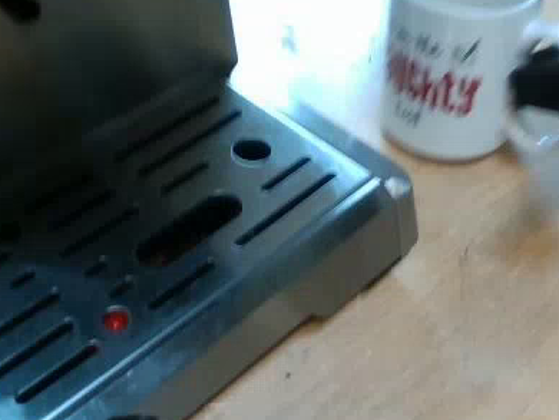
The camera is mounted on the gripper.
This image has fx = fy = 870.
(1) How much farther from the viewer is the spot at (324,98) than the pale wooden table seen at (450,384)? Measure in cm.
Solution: 14.5
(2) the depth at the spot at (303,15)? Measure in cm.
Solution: 60.5
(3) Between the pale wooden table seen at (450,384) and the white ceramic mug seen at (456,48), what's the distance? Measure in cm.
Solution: 17.4
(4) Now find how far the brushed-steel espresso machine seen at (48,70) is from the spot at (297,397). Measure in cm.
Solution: 17.7
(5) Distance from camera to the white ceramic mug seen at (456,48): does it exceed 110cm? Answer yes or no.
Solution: No.
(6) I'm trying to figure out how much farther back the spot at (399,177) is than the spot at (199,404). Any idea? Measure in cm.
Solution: 5.6
